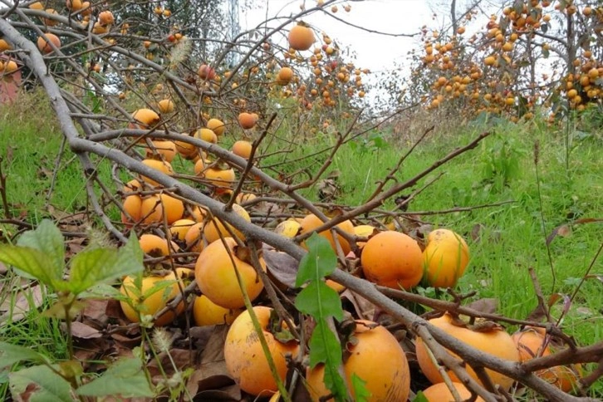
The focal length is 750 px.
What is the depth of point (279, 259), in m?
0.621
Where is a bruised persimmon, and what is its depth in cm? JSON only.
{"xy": [472, 339], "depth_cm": 57.5}
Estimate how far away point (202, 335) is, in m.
0.681
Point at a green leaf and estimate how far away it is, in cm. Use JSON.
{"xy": [120, 381], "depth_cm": 41.0}
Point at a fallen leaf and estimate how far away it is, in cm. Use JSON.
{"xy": [212, 366], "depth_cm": 63.1}
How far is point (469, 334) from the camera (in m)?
0.579
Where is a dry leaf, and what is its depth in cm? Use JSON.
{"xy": [281, 266], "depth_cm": 61.5}
